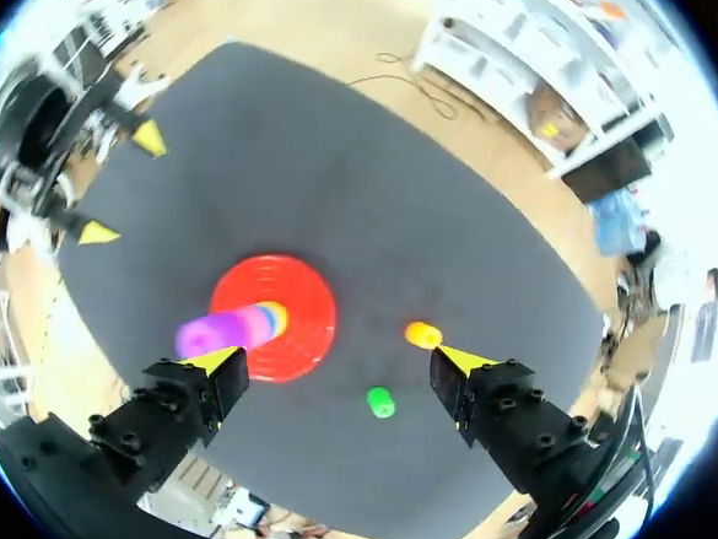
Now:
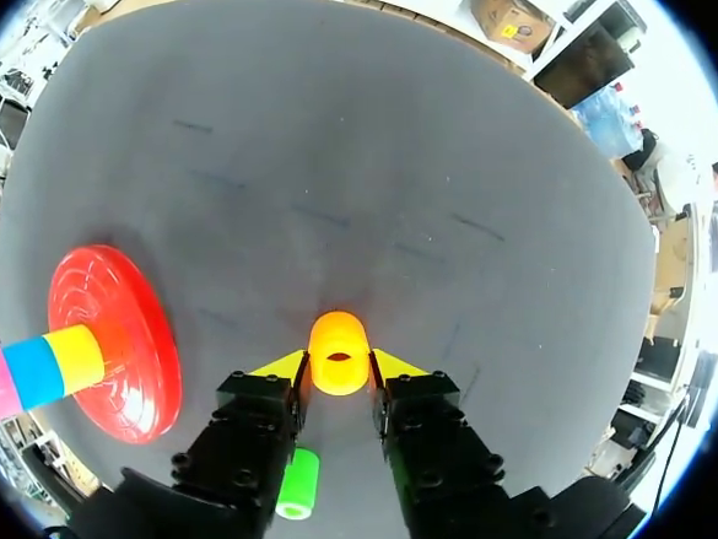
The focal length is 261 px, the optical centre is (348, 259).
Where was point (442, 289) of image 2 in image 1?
[465, 323]
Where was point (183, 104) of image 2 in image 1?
[366, 197]
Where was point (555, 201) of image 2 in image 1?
[526, 294]
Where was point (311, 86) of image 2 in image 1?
[433, 217]
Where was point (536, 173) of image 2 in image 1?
[520, 279]
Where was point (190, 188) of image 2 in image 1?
[370, 250]
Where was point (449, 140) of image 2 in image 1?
[484, 259]
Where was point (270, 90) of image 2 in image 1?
[415, 212]
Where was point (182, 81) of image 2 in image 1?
[364, 178]
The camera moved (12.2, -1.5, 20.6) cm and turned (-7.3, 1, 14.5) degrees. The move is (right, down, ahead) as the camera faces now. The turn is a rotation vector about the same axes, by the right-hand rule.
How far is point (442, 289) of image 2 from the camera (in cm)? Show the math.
Match in image 1: (465, 323)
Lens distortion: too large to triangulate
Depth by eye ≈ 15.9 cm
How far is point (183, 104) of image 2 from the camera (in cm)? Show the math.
Match in image 1: (366, 197)
Lens distortion: too large to triangulate
Depth by eye ≈ 14.7 cm
